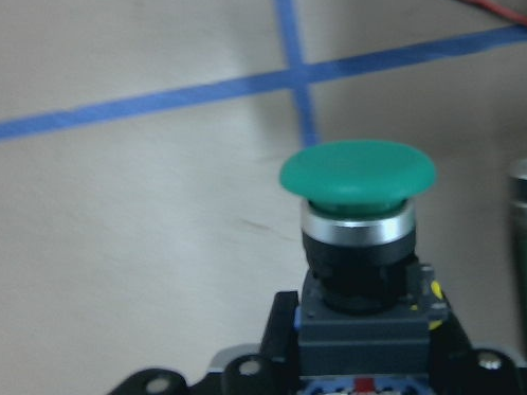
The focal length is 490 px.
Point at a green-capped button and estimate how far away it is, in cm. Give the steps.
Location: (349, 178)
Endpoints: (283, 184), (434, 172)
Span in the image = √((434 − 283)² + (184 − 172)²) = 151 px
Actual span ≈ 4.2 cm
Depth = focal length × actual span ÷ span in the image = 490 × 4.2 ÷ 151 = 13.6 cm
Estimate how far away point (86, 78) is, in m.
0.251
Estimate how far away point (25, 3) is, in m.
0.242
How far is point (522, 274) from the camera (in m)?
0.216
